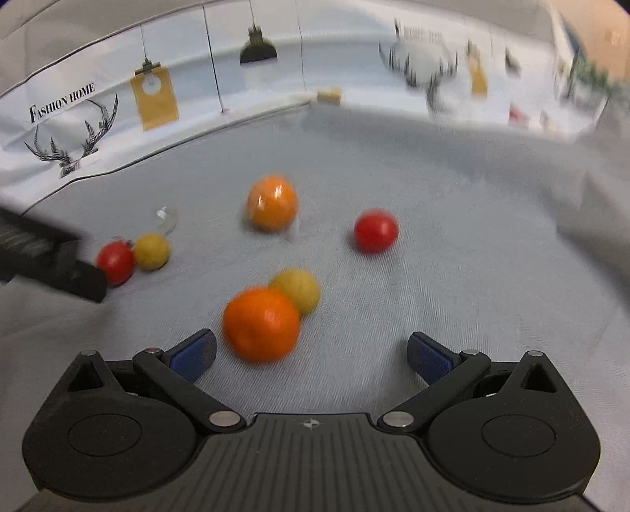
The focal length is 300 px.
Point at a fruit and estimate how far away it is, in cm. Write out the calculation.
Location: (294, 281)
Edge pixels: (280, 271), (317, 304)
Size in the image = √((317 − 280)² + (304 − 271)²) = 50 px
Real size ≈ 2.5 cm
Distance = focal length × real size / size in the image = 300 × 2.5 / 50 = 15.0 cm
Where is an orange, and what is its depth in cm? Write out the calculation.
Location: (261, 320)
Edge pixels: (243, 291), (280, 358)
Size in the image = √((280 − 243)² + (358 − 291)²) = 77 px
Real size ≈ 3.5 cm
Distance = focal length × real size / size in the image = 300 × 3.5 / 77 = 13.6 cm
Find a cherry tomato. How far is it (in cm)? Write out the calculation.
Location: (377, 226)
Edge pixels: (354, 231), (398, 231)
Size in the image = 398 − 354 = 44 px
Real size ≈ 2.9 cm
Distance = focal length × real size / size in the image = 300 × 2.9 / 44 = 19.8 cm
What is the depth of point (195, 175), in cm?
26.3
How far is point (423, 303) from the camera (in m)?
0.161
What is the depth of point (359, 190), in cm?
24.1
